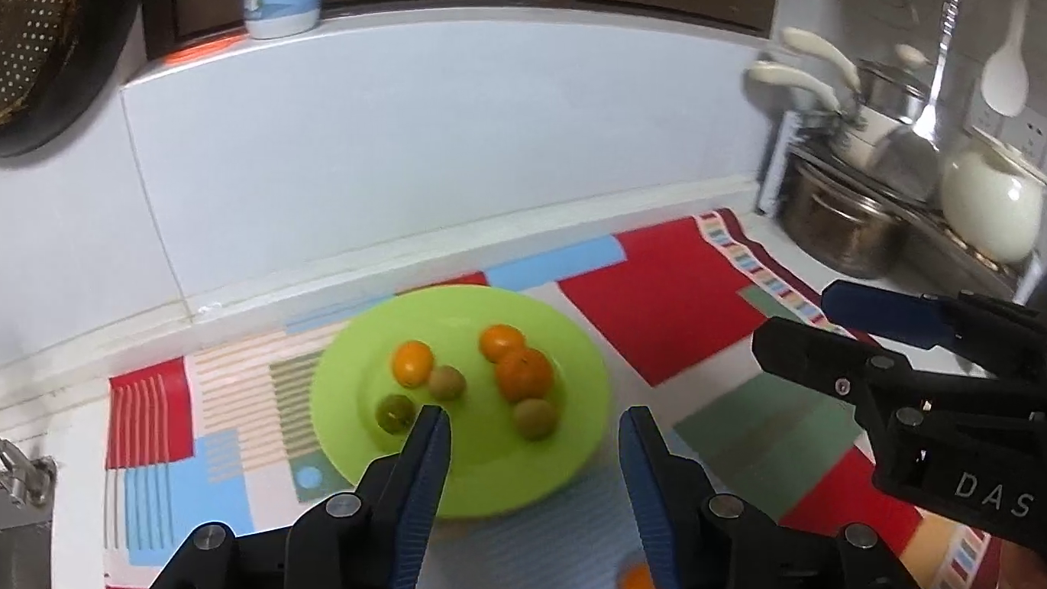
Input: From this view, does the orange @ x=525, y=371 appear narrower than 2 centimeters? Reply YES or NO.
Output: NO
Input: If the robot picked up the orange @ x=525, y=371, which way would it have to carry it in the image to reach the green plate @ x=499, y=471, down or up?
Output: down
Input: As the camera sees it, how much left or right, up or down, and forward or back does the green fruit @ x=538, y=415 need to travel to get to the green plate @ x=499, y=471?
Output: left by 2.4 centimeters / down by 3.3 centimeters / back by 2.0 centimeters
